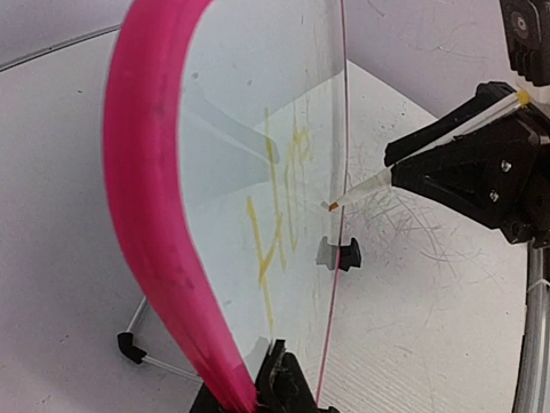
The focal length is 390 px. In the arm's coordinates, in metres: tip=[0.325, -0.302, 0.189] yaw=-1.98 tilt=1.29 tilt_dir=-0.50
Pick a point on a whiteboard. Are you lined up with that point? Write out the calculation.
Whiteboard: pixel (224, 292)
Where the gripper would land if it went straight down: (257, 367)
Error right in the picture ≈ -0.018 m
Error up in the picture ≈ -0.003 m
Picture right, in the arm's axes = (cos(yaw), sin(yaw)) = (cos(-1.98), sin(-1.98)) = (-0.398, -0.917)
Picture up, in the arm's axes = (-sin(yaw), cos(yaw)) = (0.917, -0.398)
Move = error right × picture right + error up × picture up = -0.018 × (-0.398, -0.917) + (-0.003) × (0.917, -0.398) = (0.004, 0.018) m
Goal = tip + move = (0.325, -0.302) + (0.004, 0.018) = (0.329, -0.284) m
Length of the move = √(0.004² + 0.018²) = 0.018 m
Lined up (within 0.02 m)? 0.018 < 0.02, so yes
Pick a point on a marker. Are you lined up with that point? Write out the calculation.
Marker: pixel (519, 100)
Where the gripper would land if it went straight down: (257, 367)
Error right in the picture ≈ 0.141 m
Error up in the picture ≈ 0.129 m
Picture right, in the arm's axes = (cos(yaw), sin(yaw)) = (cos(-1.98), sin(-1.98)) = (-0.398, -0.917)
Picture up, in the arm's axes = (-sin(yaw), cos(yaw)) = (0.917, -0.398)
Move = error right × picture right + error up × picture up = 0.141 × (-0.398, -0.917) + 0.129 × (0.917, -0.398) = (0.062, -0.181) m
Goal = tip + move = (0.325, -0.302) + (0.062, -0.181) = (0.387, -0.483) m
Length of the move = √(0.062² + (-0.181)²) = 0.191 m
Lined up (within 0.02 m)? 0.191 ≥ 0.02, so no
